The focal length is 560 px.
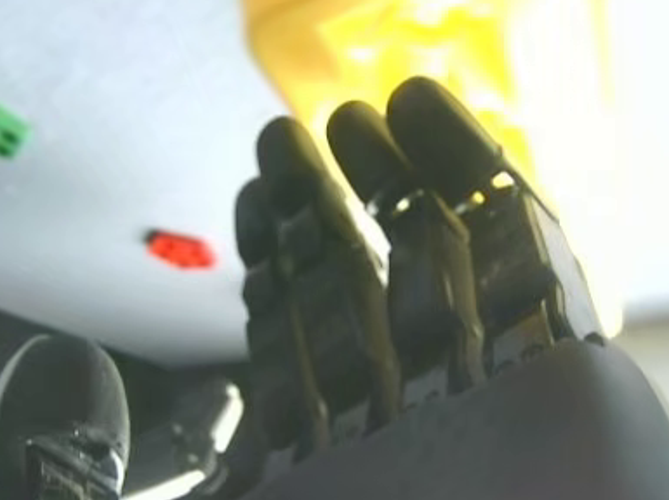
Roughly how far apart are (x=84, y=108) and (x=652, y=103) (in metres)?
0.246

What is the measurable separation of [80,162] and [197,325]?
277mm

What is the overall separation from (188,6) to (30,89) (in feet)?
0.324

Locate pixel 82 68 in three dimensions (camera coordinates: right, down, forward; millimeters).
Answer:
(-108, -77, 250)

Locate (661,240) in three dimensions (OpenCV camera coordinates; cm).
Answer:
(18.3, -0.4, 32.6)

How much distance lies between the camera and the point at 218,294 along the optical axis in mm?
473

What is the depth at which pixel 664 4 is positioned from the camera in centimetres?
19.9

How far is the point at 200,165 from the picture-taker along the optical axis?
30.3 cm

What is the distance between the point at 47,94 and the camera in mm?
267

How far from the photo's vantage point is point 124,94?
0.261 m

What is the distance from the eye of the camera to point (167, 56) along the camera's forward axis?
23.8 centimetres

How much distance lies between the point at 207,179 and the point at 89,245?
0.151 meters

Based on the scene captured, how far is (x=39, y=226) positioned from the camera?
0.390m

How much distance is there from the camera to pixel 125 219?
1.205 feet

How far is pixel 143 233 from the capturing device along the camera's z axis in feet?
1.252

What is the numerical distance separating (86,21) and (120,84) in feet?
0.105

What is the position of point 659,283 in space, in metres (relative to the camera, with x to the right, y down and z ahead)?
(0.209, 0.023, 0.371)
